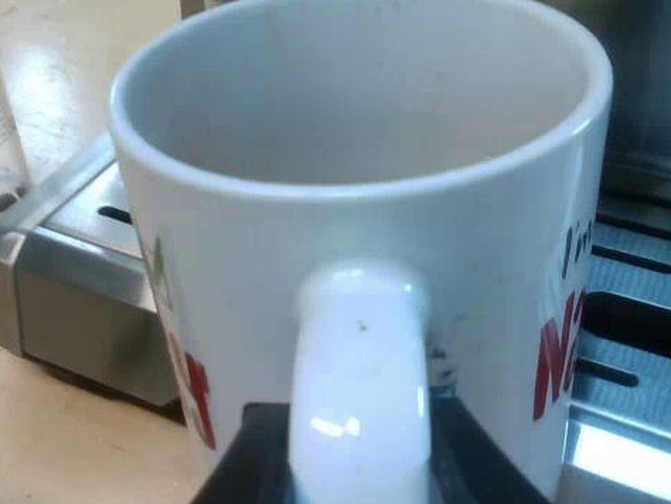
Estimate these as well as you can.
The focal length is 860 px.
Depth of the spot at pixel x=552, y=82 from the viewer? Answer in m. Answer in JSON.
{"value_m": 0.160}
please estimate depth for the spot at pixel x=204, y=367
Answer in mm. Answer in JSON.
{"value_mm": 148}
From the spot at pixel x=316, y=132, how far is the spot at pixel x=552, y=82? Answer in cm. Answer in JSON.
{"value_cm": 5.3}
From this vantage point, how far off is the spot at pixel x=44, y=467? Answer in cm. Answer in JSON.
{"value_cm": 28.0}
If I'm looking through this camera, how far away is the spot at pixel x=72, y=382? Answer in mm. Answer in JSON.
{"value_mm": 306}
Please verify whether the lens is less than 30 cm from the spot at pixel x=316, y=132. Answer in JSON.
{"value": true}
